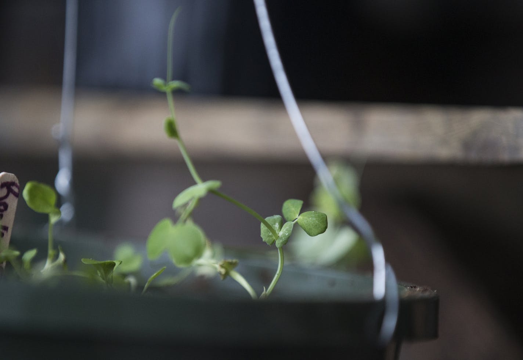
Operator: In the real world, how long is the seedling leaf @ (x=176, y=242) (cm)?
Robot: Around 2.5 centimetres
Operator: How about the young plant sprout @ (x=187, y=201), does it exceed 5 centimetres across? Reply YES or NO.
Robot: YES
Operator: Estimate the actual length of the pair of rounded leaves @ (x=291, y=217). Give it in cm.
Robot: Around 3.1 centimetres
